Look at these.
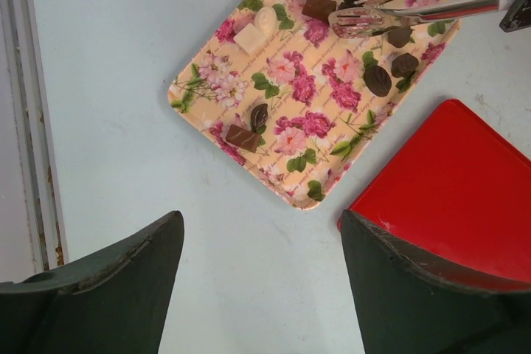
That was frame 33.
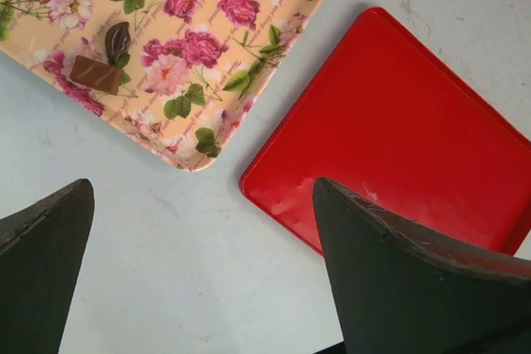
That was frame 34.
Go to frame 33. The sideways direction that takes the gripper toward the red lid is right.
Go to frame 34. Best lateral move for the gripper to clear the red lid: left.
